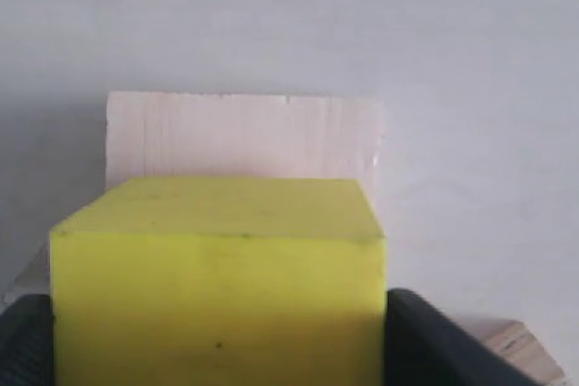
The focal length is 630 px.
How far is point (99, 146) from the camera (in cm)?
28.1
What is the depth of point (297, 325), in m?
0.101
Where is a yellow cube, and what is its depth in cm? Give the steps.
Position in the image: (220, 300)
Opposite edges: (55, 336), (381, 336)
Size in pixels = 381 − 55 = 326 px
Physical size ≈ 5.3 cm
Depth = focal length × physical size ÷ size in pixels = 630 × 5.3 ÷ 326 = 10.2 cm
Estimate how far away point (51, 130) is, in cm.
28.5
